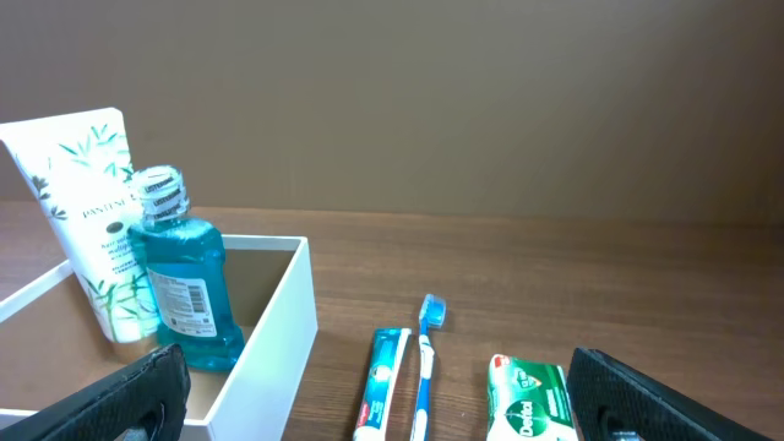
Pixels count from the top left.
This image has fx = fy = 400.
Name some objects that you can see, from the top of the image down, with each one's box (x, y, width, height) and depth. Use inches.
blue mouthwash bottle: [129, 165, 115, 206]; 11.3 in
white box: [0, 235, 317, 206]; 11.9 in
blue toothbrush: [410, 294, 36, 147]; 15.6 in
toothpaste tube: [353, 328, 59, 113]; 14.0 in
toothpaste tube: [486, 354, 92, 87]; 10.8 in

